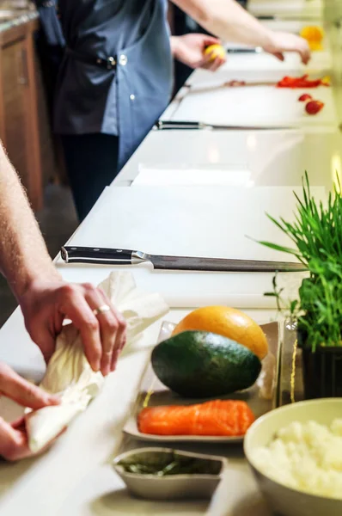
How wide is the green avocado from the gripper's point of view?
7 cm.
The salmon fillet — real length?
12 cm.
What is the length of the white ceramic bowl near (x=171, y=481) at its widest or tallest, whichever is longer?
10 cm.
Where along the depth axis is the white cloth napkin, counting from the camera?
134 cm.
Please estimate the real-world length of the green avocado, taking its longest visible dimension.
12 cm.
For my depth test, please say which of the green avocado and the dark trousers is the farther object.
The dark trousers.
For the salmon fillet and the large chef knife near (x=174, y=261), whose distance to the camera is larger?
The large chef knife.
